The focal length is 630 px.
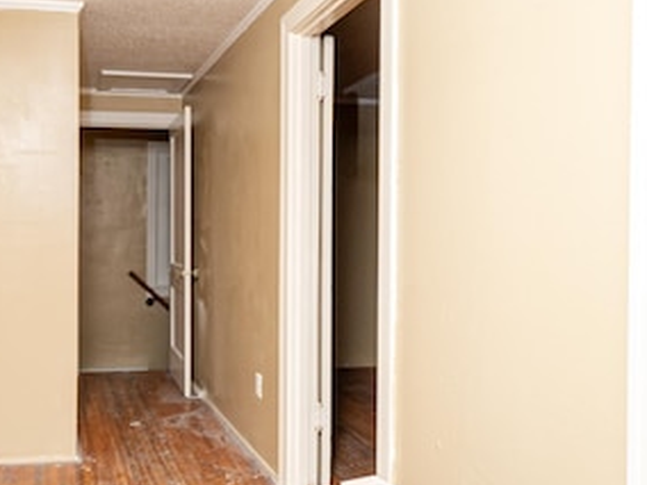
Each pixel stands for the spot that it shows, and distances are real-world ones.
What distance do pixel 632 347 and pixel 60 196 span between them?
260cm

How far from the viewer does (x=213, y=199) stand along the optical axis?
4081mm

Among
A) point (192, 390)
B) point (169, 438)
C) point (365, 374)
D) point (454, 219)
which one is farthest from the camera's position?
point (365, 374)

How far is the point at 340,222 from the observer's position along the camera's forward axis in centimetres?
578

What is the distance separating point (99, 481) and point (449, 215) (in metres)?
2.14

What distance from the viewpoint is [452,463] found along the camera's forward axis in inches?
68.9

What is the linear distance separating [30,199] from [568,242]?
8.23 feet

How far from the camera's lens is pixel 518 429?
1.55 m

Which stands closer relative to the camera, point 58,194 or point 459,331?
point 459,331

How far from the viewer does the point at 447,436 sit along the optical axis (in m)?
1.77

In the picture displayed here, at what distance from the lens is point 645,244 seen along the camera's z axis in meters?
1.27

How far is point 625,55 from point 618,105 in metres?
0.09

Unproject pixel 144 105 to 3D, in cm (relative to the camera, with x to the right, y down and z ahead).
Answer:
(-151, -115, 508)

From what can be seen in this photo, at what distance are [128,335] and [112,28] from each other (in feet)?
9.70

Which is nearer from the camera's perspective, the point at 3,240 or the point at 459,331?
the point at 459,331

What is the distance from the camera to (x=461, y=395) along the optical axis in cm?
172

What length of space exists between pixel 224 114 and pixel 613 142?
2.85m

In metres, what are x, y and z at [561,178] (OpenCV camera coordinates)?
(0.46, -0.13, 1.44)

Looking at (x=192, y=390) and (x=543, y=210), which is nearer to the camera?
(x=543, y=210)

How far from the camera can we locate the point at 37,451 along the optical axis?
299 centimetres

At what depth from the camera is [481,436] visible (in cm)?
165

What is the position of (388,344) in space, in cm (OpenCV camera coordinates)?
(17, 31, 199)

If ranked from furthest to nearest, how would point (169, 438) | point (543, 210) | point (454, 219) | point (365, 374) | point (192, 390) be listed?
point (365, 374)
point (192, 390)
point (169, 438)
point (454, 219)
point (543, 210)
